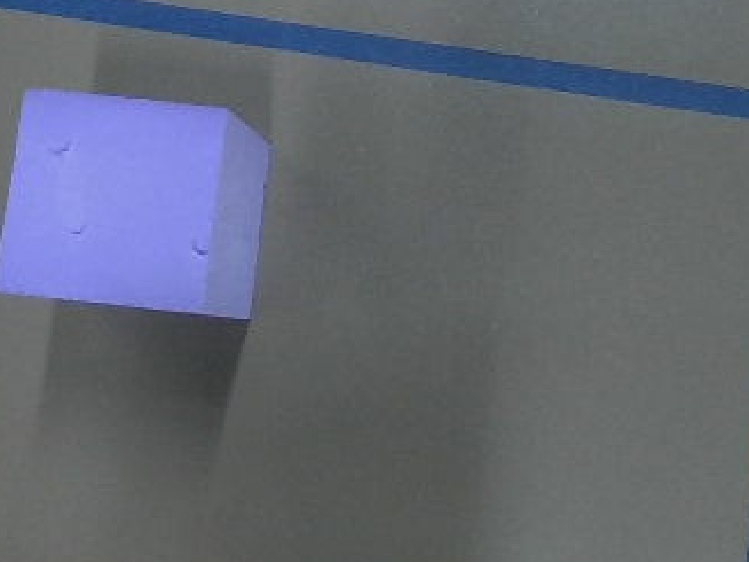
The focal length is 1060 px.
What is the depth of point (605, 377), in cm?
35.3
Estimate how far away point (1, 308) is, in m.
0.364
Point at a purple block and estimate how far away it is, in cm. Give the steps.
Pixel: (133, 212)
Opposite edges: (122, 303), (145, 103)
Apparent span = √((145 - 122)² + (303 - 103)²) = 201 px
Real span ≈ 5.8 cm
Distance from the camera = focal length · real span / apparent span = 1060 · 5.8 / 201 = 30.6 cm
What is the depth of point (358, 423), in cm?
35.5
